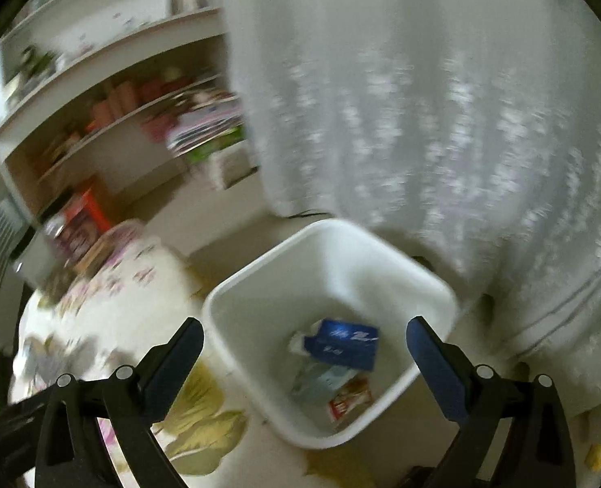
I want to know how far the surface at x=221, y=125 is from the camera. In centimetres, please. The depth is 85.1 centimetres.
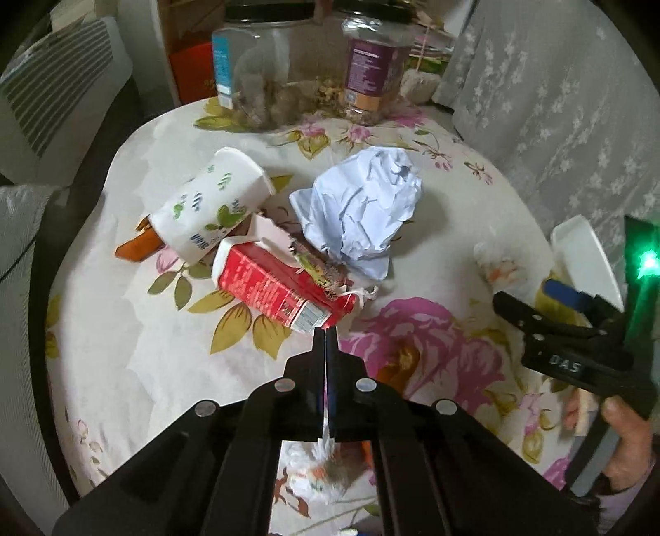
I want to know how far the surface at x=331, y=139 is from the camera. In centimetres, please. The depth is 25.8 centimetres.
